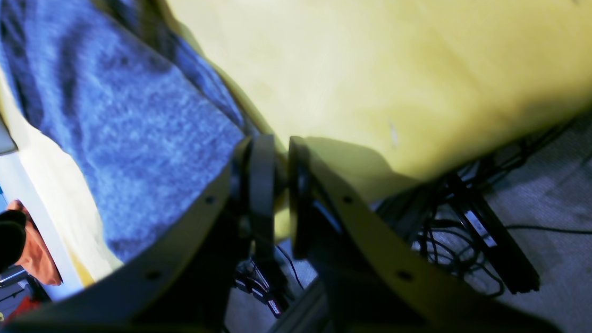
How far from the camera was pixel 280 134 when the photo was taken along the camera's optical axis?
0.140m

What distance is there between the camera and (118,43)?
156mm

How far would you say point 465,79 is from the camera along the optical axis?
92mm

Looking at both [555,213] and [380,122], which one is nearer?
[380,122]

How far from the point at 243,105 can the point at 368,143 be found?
67 millimetres

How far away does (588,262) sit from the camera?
0.629m

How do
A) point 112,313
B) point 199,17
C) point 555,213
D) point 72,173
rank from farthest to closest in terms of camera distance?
point 555,213 → point 72,173 → point 199,17 → point 112,313

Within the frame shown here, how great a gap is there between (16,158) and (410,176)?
2.577 ft

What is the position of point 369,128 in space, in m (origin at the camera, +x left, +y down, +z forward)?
(-0.029, -0.015, 0.115)

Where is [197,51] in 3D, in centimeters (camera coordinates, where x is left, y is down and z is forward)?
(5.3, -6.2, 15.8)

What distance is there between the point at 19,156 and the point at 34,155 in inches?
5.25

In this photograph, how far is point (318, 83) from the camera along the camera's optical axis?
122 millimetres

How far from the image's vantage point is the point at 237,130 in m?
0.140

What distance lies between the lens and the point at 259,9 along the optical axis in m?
0.130

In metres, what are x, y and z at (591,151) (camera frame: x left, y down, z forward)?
(-0.604, -0.030, 0.588)

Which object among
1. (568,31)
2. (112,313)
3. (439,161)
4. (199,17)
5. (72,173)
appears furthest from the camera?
(72,173)

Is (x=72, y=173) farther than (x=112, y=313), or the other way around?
(x=72, y=173)

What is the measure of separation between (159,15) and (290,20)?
0.091 metres

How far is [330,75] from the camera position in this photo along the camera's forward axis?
0.118 meters

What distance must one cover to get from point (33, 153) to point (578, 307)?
1.167 meters

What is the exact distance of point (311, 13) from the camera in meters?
0.116

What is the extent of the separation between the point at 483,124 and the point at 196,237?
9.3 centimetres

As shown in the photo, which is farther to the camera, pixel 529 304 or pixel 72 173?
pixel 529 304
